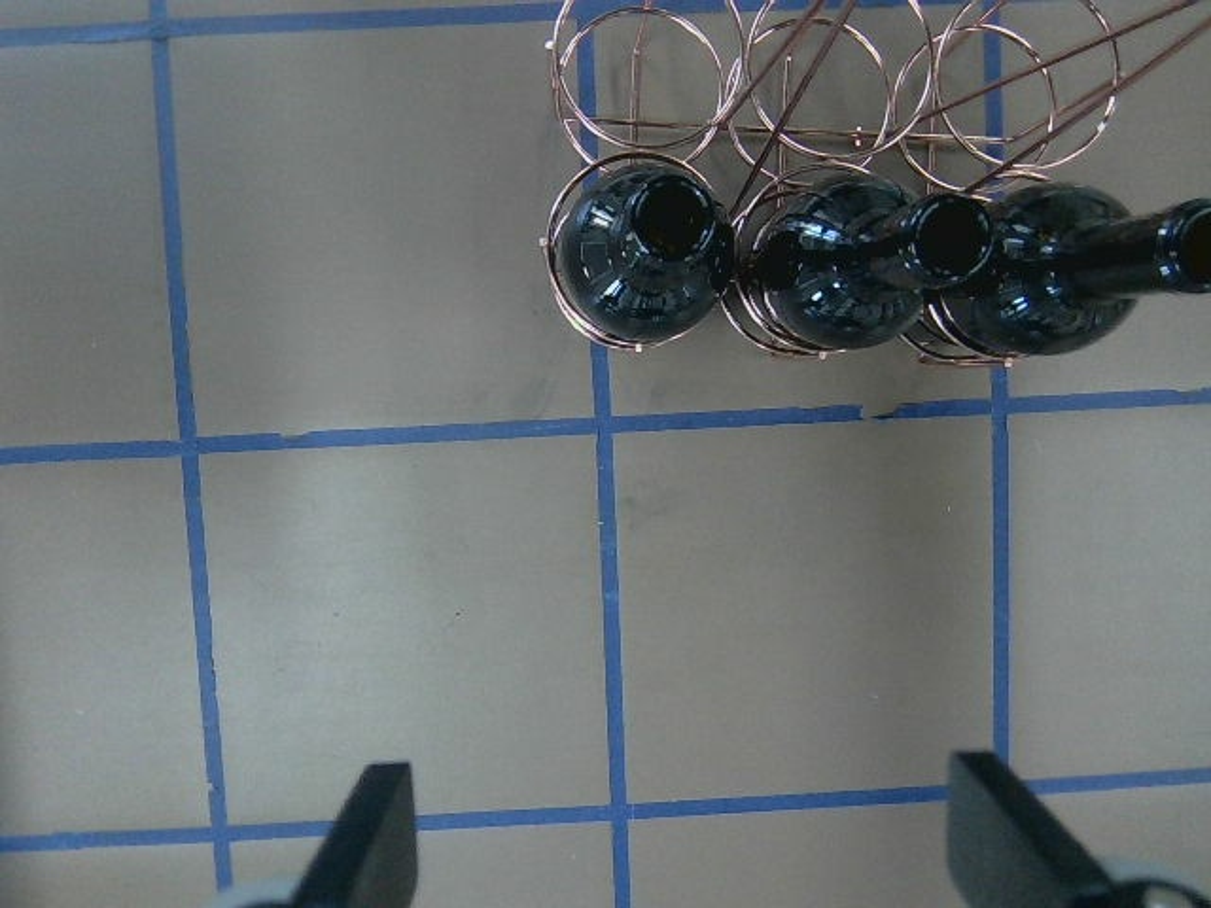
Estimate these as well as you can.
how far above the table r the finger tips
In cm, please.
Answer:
approx. 36.7 cm
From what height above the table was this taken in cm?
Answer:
approx. 52.0 cm
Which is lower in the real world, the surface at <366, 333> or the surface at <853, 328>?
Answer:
the surface at <366, 333>
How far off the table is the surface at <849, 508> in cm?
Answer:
approx. 0.0 cm
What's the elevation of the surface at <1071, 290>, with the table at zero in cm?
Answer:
approx. 18.9 cm
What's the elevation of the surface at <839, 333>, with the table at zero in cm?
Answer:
approx. 16.2 cm
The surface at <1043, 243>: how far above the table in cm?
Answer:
approx. 17.7 cm
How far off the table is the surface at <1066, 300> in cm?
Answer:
approx. 18.3 cm
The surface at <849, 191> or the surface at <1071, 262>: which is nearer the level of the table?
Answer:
the surface at <849, 191>
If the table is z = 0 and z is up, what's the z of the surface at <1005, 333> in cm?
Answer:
approx. 15.5 cm
